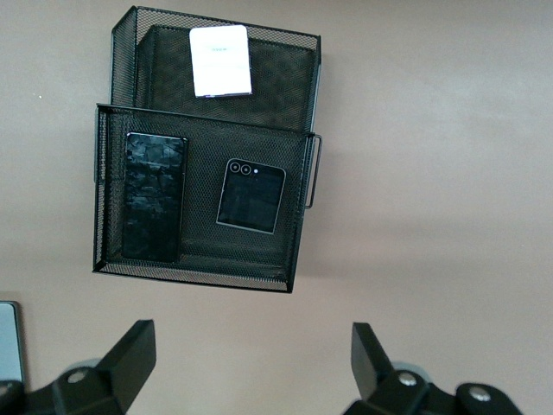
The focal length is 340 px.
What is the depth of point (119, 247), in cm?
43.9
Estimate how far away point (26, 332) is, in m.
0.573
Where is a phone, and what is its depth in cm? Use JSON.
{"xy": [156, 157], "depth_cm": 40.1}
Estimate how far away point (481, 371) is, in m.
0.626
